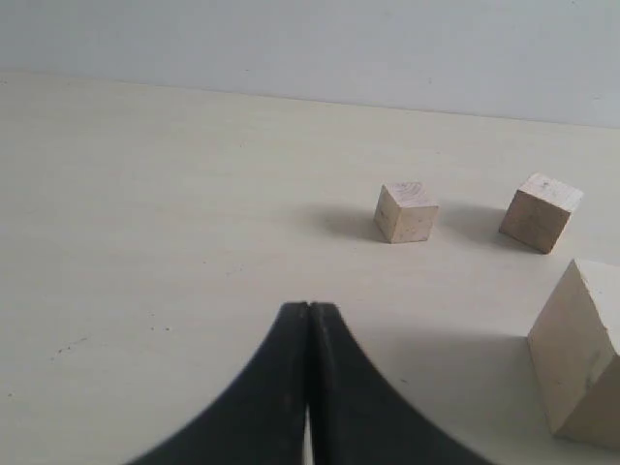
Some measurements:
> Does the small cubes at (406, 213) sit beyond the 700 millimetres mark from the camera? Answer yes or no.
no
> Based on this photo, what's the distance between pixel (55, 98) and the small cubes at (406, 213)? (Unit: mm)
~441 millimetres
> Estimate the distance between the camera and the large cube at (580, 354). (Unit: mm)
~280 millimetres
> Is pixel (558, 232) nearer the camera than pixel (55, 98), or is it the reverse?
pixel (558, 232)
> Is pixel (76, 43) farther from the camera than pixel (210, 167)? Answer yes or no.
yes
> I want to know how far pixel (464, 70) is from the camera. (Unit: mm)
~648 millimetres
